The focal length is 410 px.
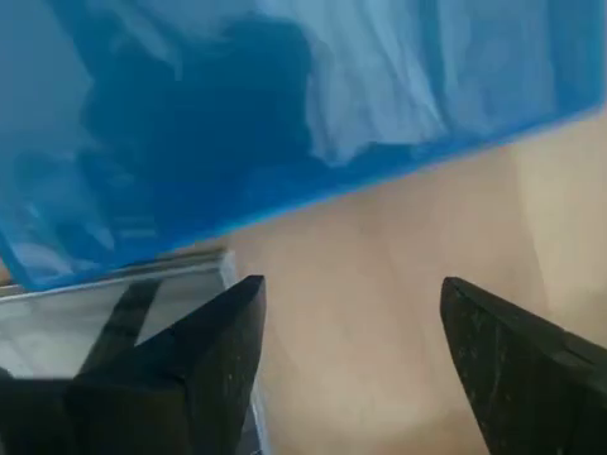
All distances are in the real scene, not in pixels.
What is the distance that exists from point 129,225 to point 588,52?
0.447ft

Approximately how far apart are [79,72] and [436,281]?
0.392ft

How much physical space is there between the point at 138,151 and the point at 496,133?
9.8 centimetres

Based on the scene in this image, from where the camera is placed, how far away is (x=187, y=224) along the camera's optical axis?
112 mm

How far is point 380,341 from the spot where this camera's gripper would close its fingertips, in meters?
0.04

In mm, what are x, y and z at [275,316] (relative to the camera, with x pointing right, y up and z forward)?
(-9, -30, 136)

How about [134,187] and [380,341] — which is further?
[380,341]

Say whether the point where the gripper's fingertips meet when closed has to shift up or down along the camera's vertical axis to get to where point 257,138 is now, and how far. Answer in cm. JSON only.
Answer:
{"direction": "up", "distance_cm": 4.2}

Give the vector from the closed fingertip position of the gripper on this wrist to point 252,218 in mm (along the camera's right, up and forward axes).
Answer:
(-28, 21, 5)

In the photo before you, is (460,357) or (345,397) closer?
(460,357)

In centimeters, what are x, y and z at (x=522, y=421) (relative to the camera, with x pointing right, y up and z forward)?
(3.9, -3.4, 7.0)

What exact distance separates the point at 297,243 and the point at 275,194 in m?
0.02

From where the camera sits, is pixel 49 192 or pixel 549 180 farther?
pixel 549 180

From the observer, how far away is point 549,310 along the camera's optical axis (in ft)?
0.48

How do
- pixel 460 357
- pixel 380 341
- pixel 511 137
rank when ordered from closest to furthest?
pixel 460 357, pixel 511 137, pixel 380 341

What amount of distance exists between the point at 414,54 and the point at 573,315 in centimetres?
11.4

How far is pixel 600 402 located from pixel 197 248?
10.3cm

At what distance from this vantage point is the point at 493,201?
5.07 inches

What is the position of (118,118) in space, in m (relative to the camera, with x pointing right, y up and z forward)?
(-0.046, 0.027, 0.102)

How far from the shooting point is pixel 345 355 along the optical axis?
0.473 feet

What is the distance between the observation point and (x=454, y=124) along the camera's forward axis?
0.11 metres

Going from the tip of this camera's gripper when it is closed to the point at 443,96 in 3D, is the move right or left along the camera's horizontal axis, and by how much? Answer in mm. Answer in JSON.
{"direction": "right", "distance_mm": 24}

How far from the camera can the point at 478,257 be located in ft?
0.44

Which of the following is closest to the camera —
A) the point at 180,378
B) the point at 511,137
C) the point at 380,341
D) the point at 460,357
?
the point at 180,378

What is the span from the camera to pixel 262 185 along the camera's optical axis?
0.11 meters

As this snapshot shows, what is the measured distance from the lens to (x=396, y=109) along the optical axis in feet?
0.36

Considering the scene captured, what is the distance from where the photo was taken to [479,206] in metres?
0.13
